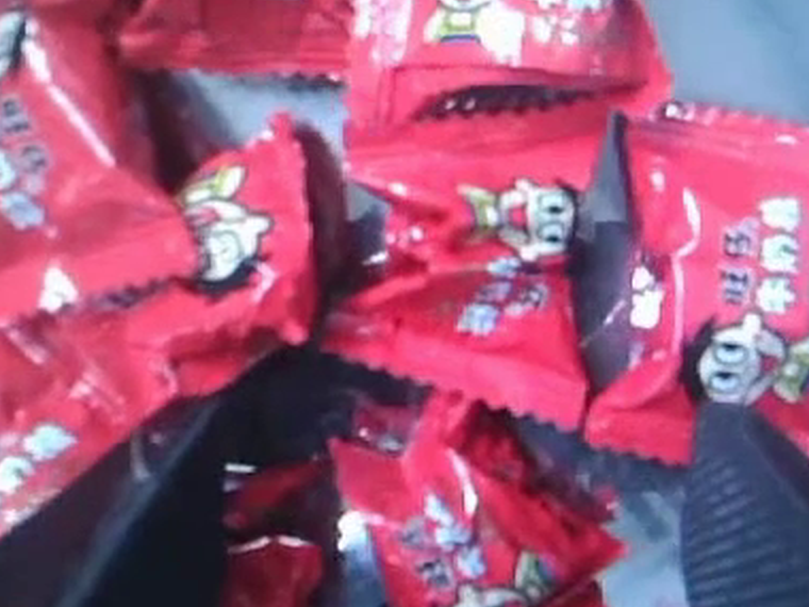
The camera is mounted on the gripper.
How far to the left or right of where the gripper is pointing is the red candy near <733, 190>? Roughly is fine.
3 centimetres right
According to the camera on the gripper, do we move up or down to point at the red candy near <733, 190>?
up
